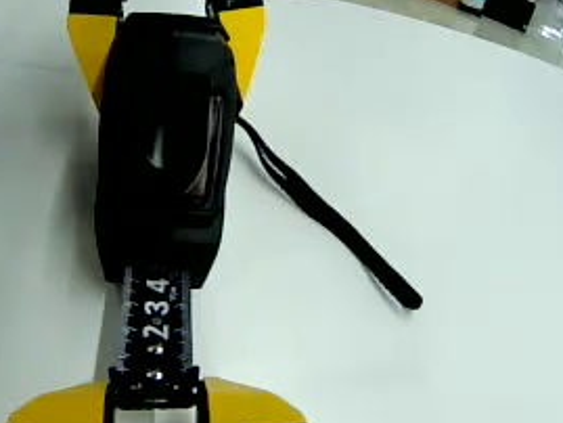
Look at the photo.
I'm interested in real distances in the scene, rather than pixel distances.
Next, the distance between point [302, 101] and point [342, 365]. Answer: The distance is about 19.6 cm.
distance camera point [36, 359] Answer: 13.5 cm or so.
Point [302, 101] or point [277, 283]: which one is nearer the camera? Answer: Point [277, 283] is closest.
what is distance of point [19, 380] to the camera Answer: Close to 12.7 cm.
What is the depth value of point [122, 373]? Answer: I'd say 11.4 cm.
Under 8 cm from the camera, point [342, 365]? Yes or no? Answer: No
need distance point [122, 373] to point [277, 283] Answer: ~9.0 cm
